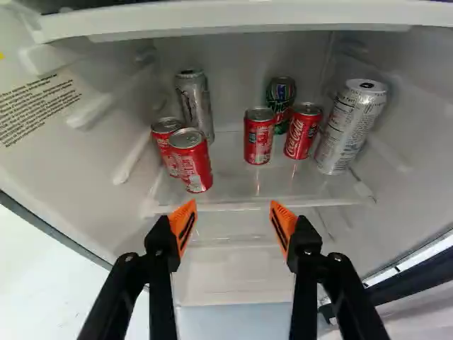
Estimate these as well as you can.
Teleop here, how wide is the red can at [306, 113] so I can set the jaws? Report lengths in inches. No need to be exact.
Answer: 2 in
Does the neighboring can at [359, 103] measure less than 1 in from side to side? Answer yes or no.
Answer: no
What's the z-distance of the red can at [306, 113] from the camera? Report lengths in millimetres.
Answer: 299 mm
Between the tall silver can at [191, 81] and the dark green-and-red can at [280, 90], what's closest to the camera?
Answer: the tall silver can
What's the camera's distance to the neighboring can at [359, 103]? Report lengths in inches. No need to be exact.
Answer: 9 in
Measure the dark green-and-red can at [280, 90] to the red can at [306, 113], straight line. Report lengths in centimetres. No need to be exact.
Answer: 10 cm
